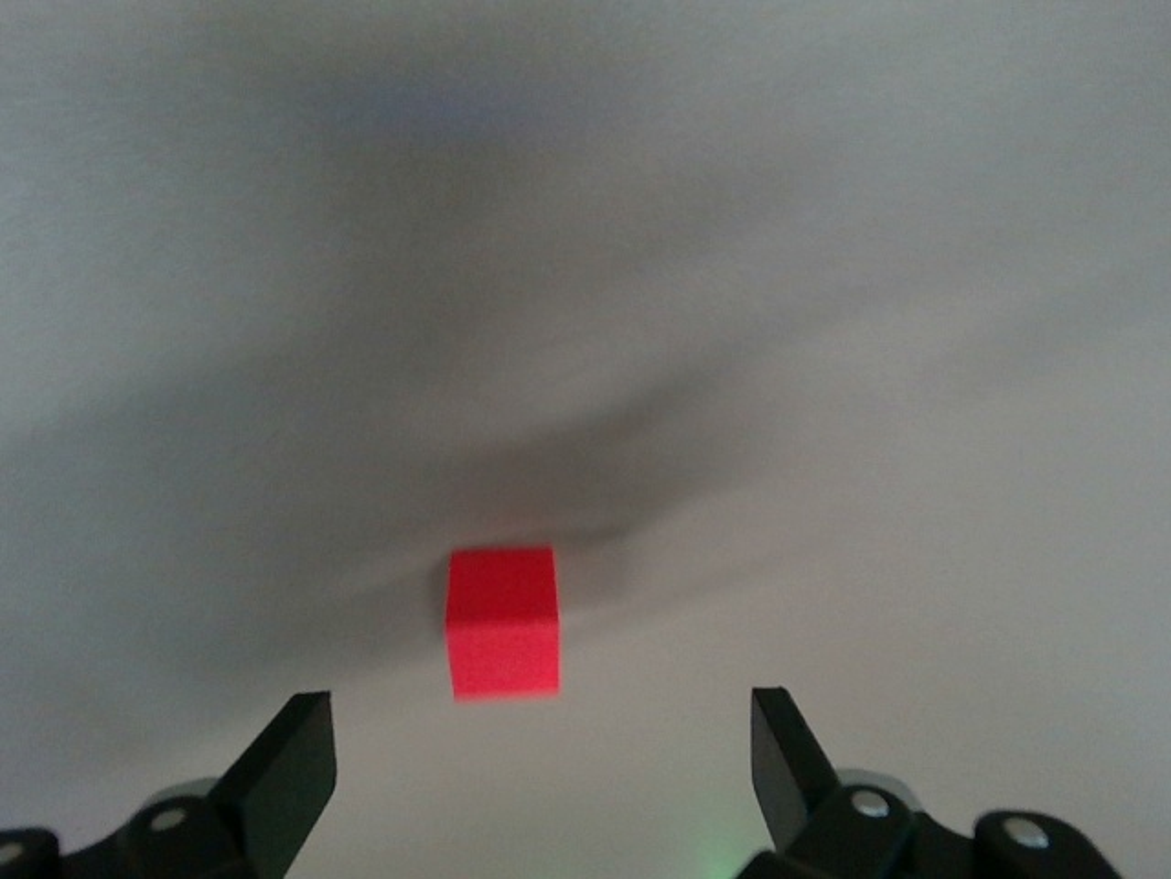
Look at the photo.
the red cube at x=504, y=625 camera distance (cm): 21.9
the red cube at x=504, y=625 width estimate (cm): 3.5
